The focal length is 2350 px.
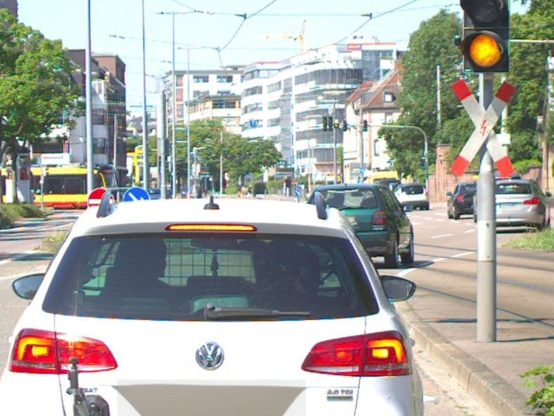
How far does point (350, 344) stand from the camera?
950 centimetres

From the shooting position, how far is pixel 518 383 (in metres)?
16.2

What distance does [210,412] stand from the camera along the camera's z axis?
29.4ft

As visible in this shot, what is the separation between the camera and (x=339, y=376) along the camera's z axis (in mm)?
9017

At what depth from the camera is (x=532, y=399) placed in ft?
49.7

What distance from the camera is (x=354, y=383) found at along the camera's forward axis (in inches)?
355
